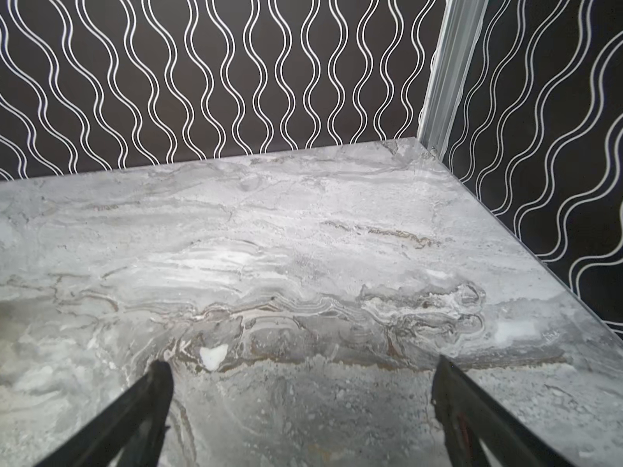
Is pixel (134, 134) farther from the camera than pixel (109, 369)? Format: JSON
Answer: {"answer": true}
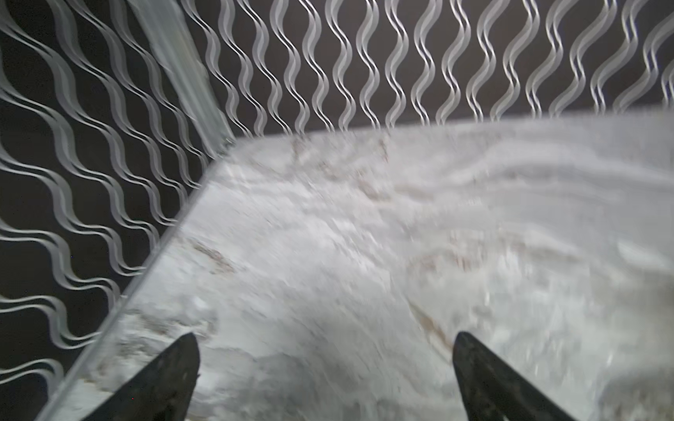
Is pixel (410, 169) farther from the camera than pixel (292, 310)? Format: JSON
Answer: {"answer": true}
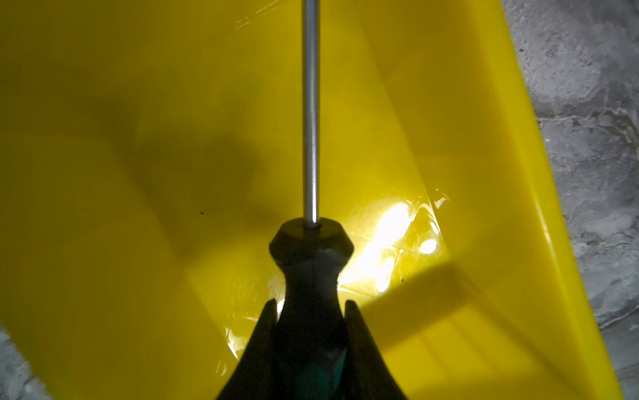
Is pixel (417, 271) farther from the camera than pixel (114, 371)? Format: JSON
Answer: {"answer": true}
